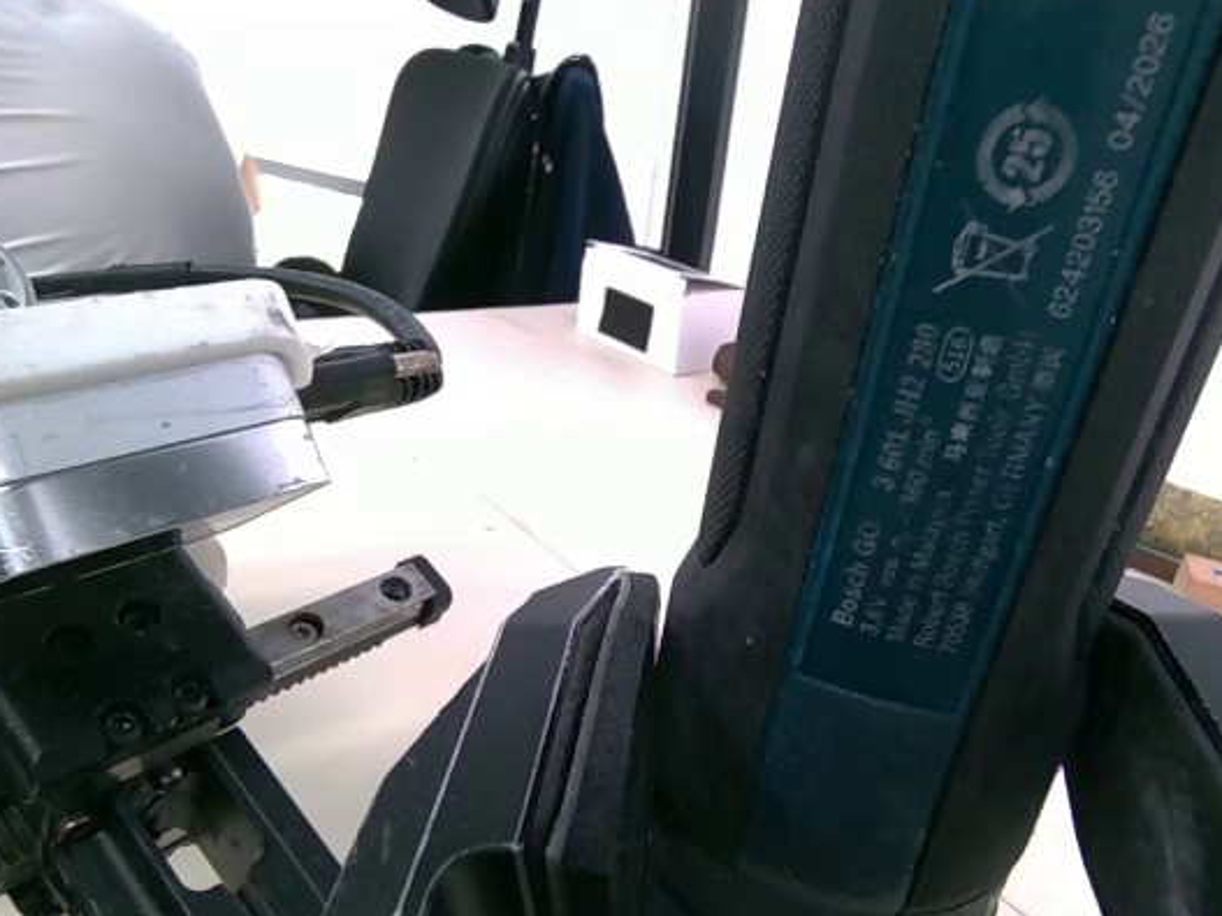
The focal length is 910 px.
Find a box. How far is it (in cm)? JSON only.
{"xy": [652, 307], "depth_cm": 68.1}
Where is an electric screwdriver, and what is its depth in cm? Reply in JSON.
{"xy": [1023, 195], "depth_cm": 5.9}
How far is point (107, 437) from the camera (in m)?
0.097
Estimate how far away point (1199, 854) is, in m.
0.064
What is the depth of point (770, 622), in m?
0.071
